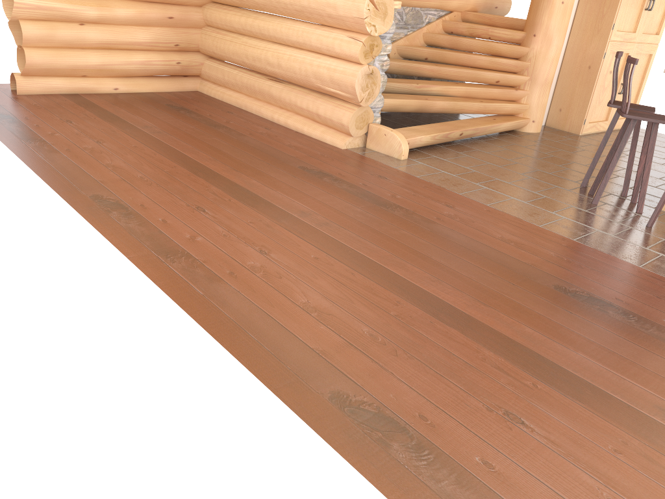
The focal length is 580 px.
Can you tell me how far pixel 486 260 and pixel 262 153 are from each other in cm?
268

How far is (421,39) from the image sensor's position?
321 inches

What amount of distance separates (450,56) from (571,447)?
21.6 feet

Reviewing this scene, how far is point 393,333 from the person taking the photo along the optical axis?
298 cm

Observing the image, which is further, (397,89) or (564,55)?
(564,55)

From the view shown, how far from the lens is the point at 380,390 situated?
255 centimetres

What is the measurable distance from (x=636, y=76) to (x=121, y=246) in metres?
8.66

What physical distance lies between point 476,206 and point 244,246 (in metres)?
2.24

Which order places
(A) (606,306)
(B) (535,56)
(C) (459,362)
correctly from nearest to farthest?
(C) (459,362)
(A) (606,306)
(B) (535,56)

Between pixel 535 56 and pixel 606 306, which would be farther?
pixel 535 56

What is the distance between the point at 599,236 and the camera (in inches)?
184

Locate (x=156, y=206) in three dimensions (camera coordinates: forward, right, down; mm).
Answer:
(4159, -1269, -312)

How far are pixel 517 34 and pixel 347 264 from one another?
578 cm

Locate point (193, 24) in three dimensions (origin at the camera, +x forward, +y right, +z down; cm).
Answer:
(775, -187, -303)

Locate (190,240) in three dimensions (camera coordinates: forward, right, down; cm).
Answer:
(371, -91, -6)

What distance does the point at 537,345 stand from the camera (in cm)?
304

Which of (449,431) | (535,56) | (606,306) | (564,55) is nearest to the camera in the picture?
(449,431)

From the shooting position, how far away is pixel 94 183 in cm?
442

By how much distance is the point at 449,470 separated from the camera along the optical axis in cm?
217

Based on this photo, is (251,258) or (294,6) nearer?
(251,258)

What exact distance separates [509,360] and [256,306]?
1.33 m

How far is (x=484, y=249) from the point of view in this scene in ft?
13.6

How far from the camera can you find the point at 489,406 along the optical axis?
254cm
